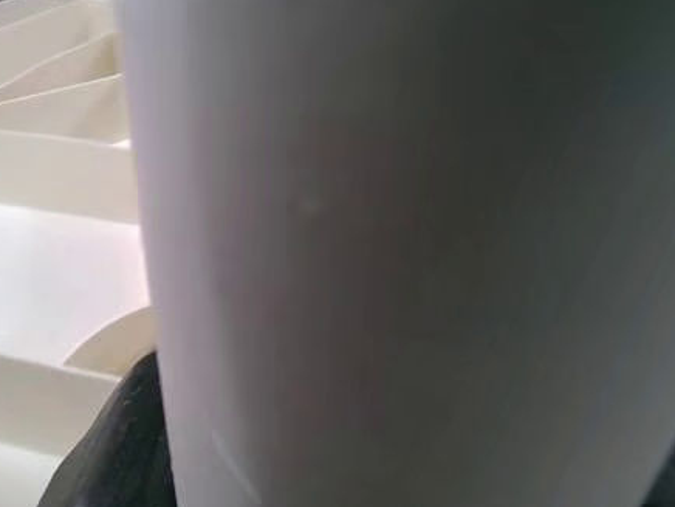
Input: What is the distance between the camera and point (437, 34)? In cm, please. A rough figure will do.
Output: About 4 cm.
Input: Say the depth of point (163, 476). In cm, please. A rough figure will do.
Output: About 6 cm.
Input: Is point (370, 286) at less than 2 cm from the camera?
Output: No.
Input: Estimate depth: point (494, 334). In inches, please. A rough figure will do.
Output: About 2 in.
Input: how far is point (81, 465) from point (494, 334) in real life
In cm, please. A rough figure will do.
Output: About 4 cm.
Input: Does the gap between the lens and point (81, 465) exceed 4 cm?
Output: Yes.
